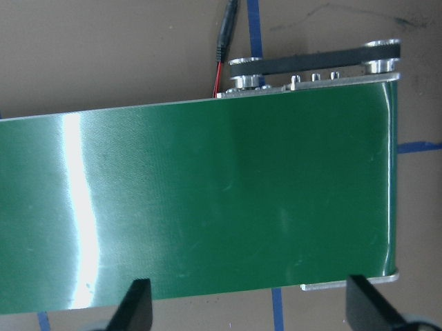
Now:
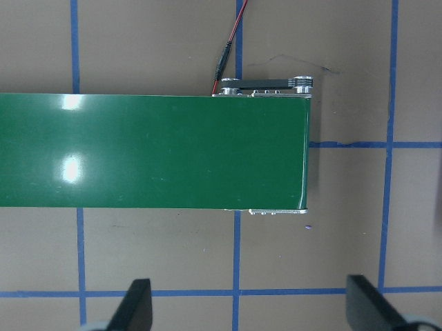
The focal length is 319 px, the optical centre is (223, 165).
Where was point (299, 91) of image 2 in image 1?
[375, 69]
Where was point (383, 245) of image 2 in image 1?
out of view
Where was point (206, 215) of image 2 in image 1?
hidden
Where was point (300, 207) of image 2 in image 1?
[385, 271]
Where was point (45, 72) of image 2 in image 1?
out of view
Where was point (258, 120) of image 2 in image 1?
[306, 131]
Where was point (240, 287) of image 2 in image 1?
out of view
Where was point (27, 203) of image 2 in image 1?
out of view
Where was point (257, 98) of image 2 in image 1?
[302, 91]
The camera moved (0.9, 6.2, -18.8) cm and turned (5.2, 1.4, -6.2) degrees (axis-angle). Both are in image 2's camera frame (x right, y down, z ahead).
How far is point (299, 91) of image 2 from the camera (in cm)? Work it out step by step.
In image 1: (375, 69)
Lens distortion: small
Corrected for the turn = (375, 69) rotated by (-5.2, -1.4, 6.2) degrees = (370, 117)
Disparity in x = 370 - 299 = 71 px
Pixels from centre = 370 - 223 = 147 px
Depth = (focal length * move right - pixels from centre * move ahead) / disparity = (319 * 0.9 - 147 * (-18.8)) / 71 = (287.1 - (-2763.6)) / 71 = 3050.7 / 71 = 43.0 cm
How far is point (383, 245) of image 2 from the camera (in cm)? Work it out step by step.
In image 1: out of view, so can't triangulate
Depth by eye: about 51.8 cm
